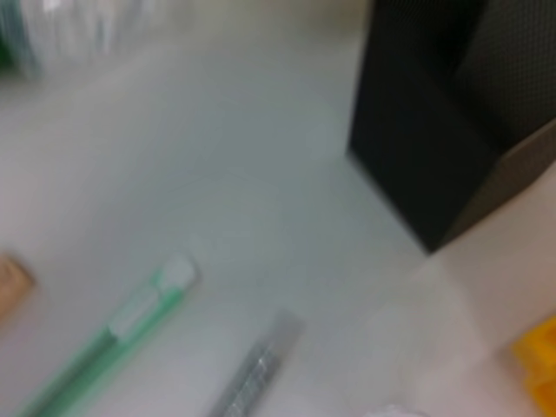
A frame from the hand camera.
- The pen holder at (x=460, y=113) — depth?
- 0.173 m
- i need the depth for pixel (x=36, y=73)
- 0.304 m
